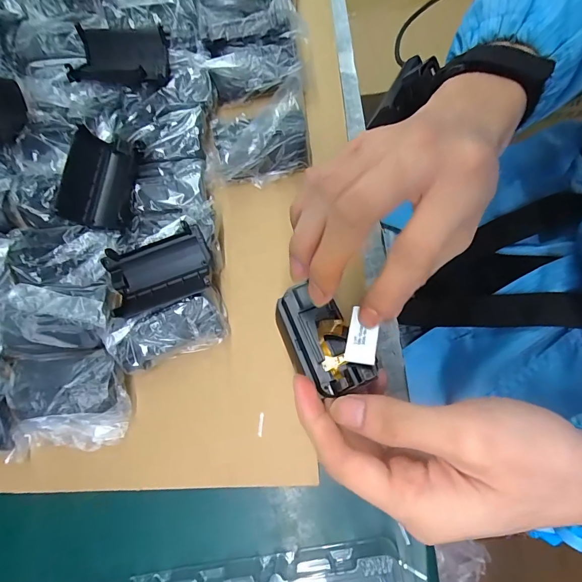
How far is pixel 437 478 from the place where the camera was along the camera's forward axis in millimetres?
157

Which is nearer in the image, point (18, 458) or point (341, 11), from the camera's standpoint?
point (18, 458)

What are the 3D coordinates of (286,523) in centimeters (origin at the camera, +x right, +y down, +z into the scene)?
(-0.3, 15.9, 24.8)

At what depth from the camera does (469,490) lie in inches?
5.82

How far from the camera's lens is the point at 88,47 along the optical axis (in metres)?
0.291

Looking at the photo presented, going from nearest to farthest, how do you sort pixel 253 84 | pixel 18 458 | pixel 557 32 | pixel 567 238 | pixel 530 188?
1. pixel 557 32
2. pixel 18 458
3. pixel 253 84
4. pixel 567 238
5. pixel 530 188

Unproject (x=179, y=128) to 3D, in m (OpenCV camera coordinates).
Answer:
(-0.087, -0.126, 0.281)

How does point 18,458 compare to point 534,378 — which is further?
point 534,378

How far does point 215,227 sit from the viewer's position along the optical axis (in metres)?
0.268

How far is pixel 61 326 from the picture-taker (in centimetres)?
25.0

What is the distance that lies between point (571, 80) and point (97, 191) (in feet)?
1.103

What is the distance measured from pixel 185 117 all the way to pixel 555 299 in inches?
13.26

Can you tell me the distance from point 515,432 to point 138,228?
10.10 inches

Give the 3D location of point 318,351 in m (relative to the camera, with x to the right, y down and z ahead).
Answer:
(0.016, 0.034, 0.204)

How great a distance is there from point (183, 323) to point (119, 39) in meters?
0.236

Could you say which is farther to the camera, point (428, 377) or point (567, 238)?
point (428, 377)

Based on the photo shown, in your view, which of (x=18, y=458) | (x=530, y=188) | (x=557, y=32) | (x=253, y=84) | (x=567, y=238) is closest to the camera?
(x=557, y=32)

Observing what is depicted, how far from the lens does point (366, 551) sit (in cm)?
23.4

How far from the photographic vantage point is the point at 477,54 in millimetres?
233

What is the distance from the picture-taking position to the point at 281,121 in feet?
0.892

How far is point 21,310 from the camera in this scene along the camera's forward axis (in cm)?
25.0

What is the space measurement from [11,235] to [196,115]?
16.8 centimetres

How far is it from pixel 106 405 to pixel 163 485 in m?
0.067
